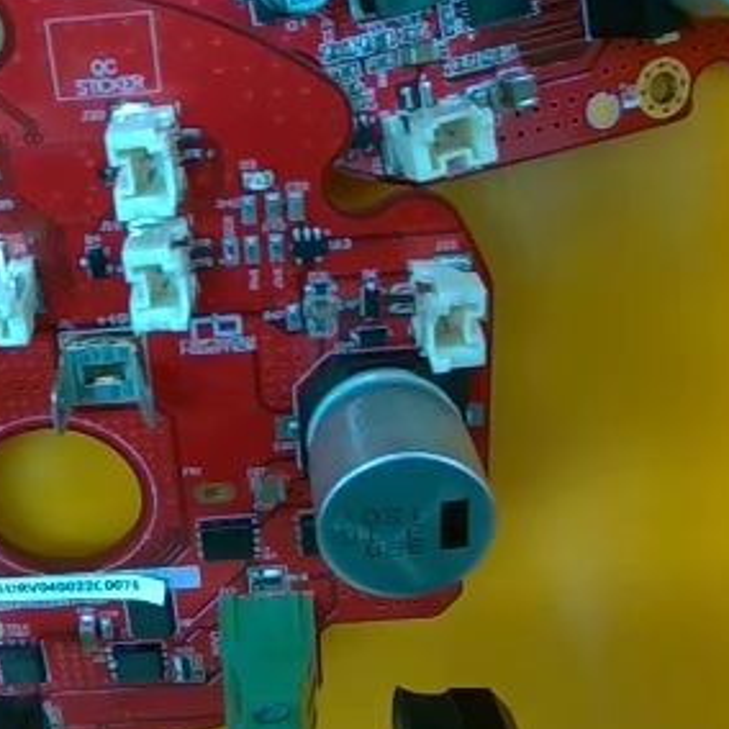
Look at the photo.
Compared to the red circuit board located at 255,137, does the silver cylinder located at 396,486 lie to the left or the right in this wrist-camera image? Right.
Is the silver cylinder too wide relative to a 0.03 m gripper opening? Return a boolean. False
